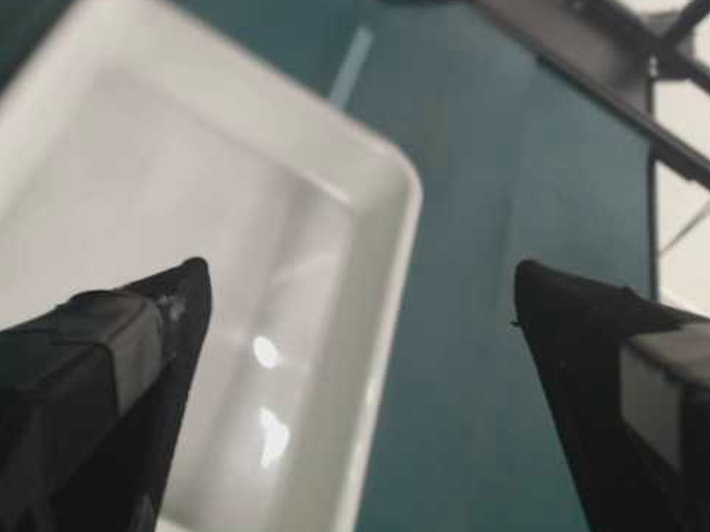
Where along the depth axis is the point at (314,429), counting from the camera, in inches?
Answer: 18.9 inches
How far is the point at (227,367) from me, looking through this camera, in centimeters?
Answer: 47.9 centimeters
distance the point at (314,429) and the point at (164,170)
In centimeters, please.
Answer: 16.9 centimeters
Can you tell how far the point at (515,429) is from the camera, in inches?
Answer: 22.2 inches
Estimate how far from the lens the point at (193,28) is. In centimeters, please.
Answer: 54.4 centimeters
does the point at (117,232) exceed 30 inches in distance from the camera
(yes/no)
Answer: no
